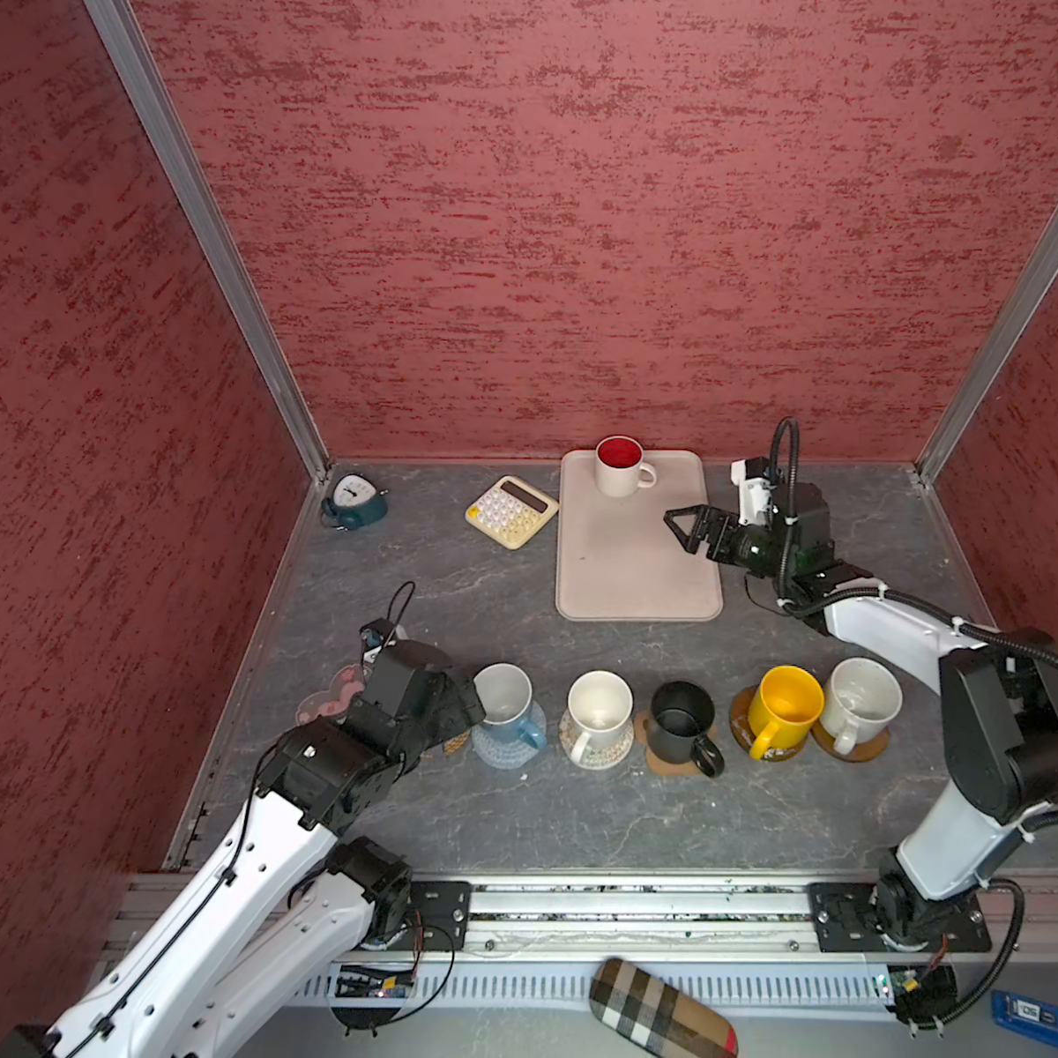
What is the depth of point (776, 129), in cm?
80.2
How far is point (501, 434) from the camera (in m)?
1.223
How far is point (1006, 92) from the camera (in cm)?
77.9
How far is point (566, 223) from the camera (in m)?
0.898
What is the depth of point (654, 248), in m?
0.923
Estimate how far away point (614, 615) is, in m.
1.022
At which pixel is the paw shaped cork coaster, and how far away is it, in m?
(659, 769), 0.873 m
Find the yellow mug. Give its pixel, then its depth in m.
(785, 705), 0.899 m
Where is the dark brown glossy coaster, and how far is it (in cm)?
(739, 715), 91.8 cm
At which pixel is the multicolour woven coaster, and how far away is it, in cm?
(597, 756), 87.6 cm
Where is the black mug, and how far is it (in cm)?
(681, 712), 90.2 cm
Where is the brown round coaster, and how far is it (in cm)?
(865, 751), 88.2 cm
